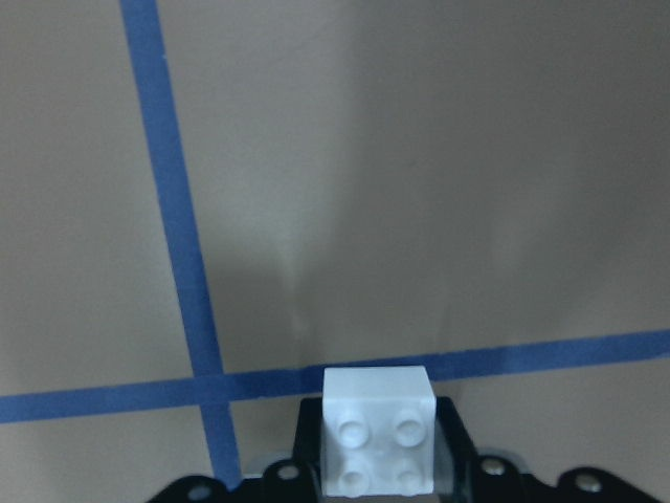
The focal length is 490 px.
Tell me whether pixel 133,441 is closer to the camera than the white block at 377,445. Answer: No.
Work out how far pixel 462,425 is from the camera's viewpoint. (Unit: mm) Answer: 135 mm.
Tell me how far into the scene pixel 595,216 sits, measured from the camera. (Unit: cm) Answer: 15 cm.
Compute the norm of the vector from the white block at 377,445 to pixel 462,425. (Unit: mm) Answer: 25 mm.
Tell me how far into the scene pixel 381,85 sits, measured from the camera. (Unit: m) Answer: 0.14 m.
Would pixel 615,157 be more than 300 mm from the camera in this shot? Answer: No.
